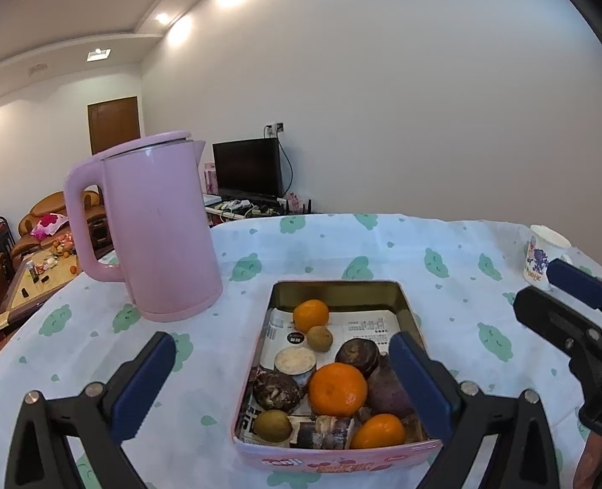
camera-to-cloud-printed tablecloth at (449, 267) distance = 40 centimetres.
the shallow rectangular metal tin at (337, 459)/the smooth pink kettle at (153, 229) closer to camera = The shallow rectangular metal tin.
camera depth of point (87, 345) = 22 centimetres.
